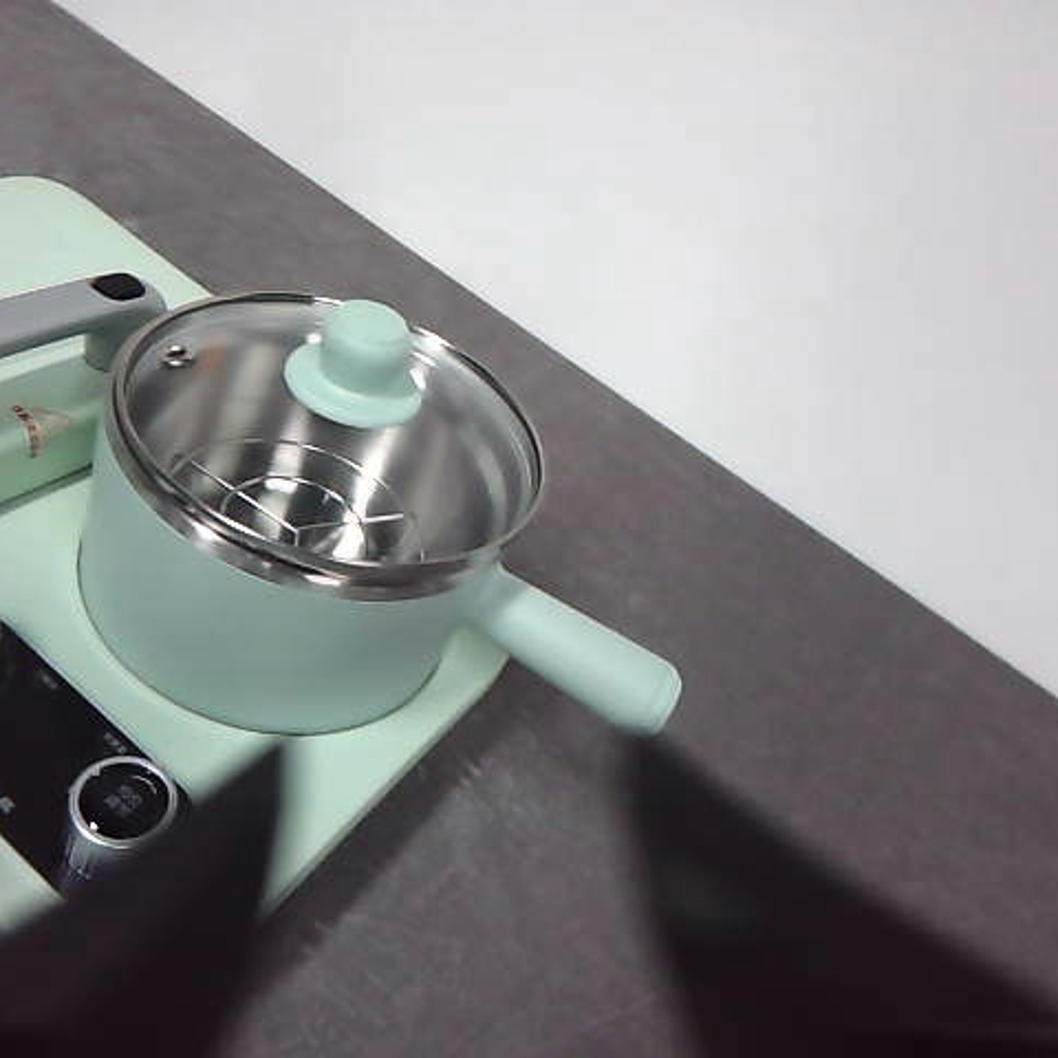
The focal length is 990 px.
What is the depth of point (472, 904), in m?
0.408
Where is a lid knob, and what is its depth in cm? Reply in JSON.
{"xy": [347, 375], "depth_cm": 33.9}
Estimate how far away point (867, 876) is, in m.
0.500
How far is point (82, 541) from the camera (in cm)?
38.4
